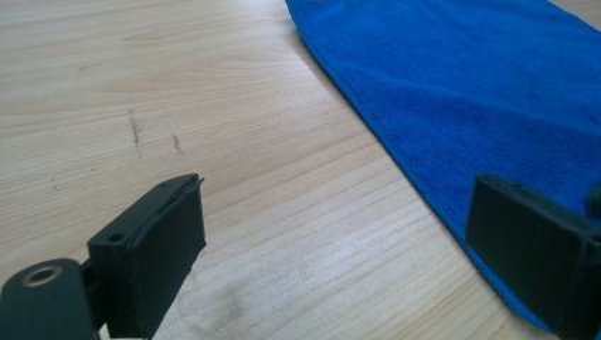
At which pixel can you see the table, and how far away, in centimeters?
(214, 106), 20.1 centimeters

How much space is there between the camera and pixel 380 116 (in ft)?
0.679

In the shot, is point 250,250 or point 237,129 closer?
point 250,250

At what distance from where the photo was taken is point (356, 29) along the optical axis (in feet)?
0.877

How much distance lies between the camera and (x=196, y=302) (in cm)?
13.2

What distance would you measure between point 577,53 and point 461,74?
0.443ft

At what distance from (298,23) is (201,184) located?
0.168 metres

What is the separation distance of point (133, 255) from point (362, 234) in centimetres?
11.7

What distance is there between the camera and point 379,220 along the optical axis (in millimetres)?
163

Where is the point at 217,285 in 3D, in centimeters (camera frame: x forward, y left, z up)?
(13.7, 3.7, -5.2)

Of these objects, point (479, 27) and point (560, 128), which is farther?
point (479, 27)

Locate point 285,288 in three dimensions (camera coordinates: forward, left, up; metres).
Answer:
(0.139, 0.007, -0.053)

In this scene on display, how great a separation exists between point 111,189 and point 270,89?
116 millimetres

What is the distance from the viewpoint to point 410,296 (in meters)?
0.141

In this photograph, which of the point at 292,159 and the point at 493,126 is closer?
the point at 292,159

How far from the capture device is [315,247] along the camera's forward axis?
0.152 metres

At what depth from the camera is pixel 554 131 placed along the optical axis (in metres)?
0.213

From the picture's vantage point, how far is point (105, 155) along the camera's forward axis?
6.78 inches
